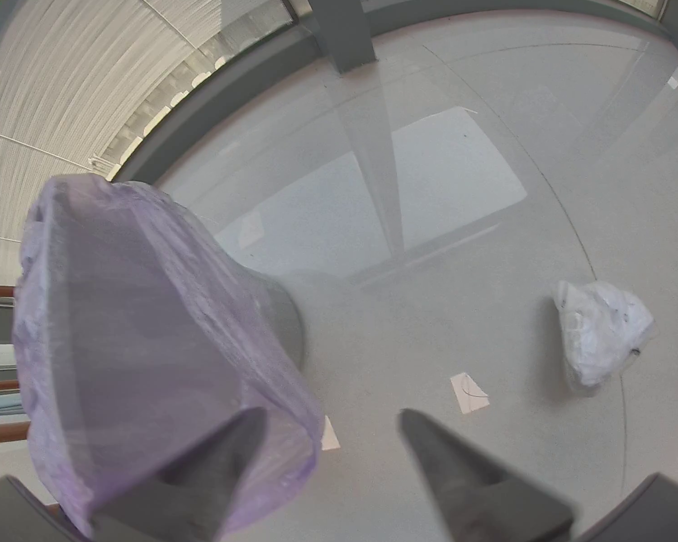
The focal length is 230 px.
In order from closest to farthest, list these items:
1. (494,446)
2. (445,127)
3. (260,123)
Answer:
(494,446) < (445,127) < (260,123)

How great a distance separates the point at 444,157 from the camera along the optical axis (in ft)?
0.819

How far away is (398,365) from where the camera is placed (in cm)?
22.8

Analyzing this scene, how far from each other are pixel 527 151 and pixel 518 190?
0.058 meters

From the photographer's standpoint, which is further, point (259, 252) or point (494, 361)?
point (259, 252)

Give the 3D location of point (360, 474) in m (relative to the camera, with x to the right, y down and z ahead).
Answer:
(0.026, 0.233, 0.211)

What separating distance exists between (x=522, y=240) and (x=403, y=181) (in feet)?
0.476

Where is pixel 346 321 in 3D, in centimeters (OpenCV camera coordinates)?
(0.8, 5.5, 25.2)

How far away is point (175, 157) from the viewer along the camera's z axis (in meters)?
0.391

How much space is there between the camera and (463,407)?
7.89 inches

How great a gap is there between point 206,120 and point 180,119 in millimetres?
52

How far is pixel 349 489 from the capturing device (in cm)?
20.9

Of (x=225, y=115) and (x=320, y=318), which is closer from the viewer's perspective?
(x=320, y=318)

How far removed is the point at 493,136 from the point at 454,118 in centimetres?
5.3

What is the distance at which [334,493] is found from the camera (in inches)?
8.31

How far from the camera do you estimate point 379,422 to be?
0.728ft

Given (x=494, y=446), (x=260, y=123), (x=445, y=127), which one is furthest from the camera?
(x=260, y=123)

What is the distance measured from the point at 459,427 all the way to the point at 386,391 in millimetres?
89

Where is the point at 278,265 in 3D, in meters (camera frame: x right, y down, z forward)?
(-0.076, -0.007, 0.288)

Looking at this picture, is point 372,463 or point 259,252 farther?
point 259,252

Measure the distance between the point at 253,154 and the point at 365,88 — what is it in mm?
194

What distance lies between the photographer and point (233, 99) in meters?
0.348

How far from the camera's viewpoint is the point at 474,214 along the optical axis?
23.0 cm
